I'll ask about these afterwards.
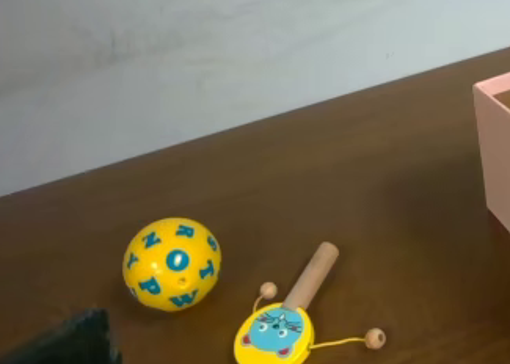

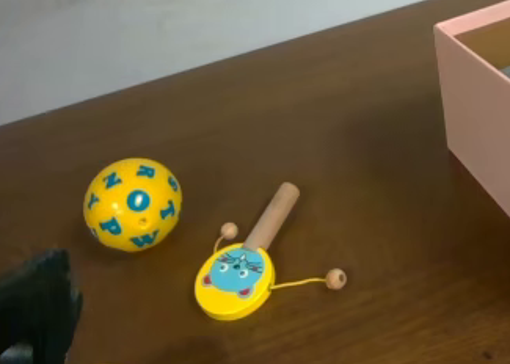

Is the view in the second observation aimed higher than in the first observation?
No.
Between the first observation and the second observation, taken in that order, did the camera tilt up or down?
Down.
